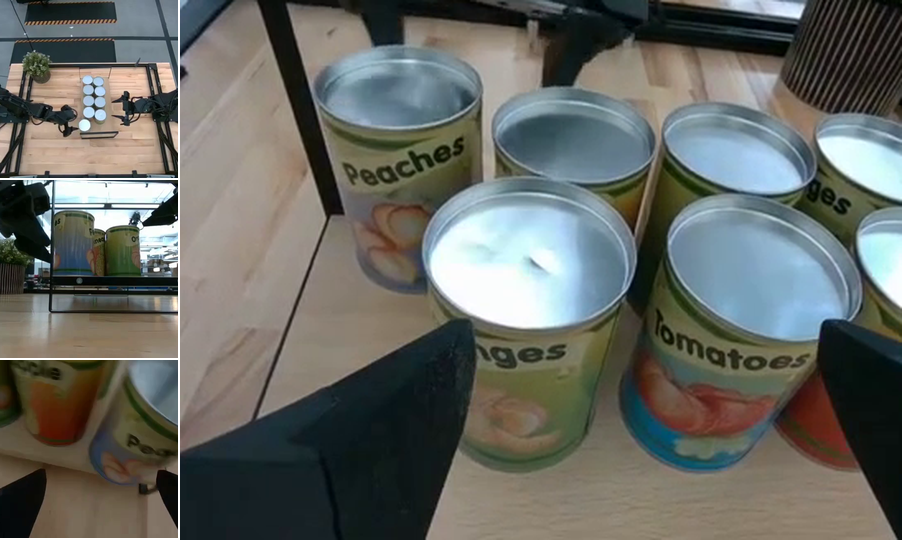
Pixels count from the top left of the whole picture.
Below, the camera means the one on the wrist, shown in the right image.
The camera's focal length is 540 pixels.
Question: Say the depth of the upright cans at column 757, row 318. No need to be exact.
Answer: Approximately 17 cm.

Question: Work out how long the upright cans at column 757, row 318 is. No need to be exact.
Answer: Approximately 12 cm.

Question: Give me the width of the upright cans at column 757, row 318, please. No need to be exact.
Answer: Approximately 7 cm.

